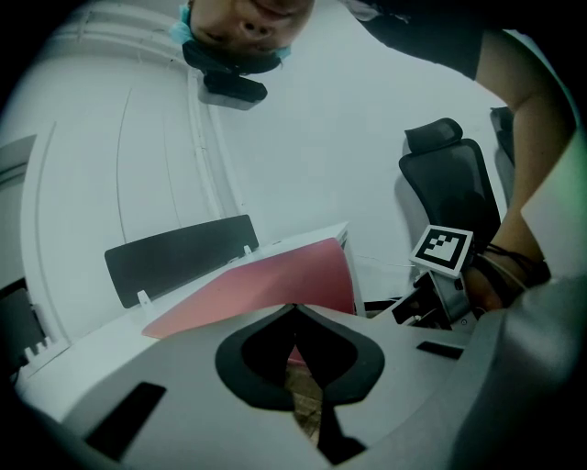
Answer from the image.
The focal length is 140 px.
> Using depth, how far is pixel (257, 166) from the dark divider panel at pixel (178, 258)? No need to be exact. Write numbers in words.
ninety-five centimetres
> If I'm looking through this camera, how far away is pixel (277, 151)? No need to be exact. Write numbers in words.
one hundred three centimetres
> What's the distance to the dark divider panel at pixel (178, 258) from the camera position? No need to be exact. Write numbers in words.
fifty-seven centimetres
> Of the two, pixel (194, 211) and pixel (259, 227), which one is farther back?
pixel (259, 227)
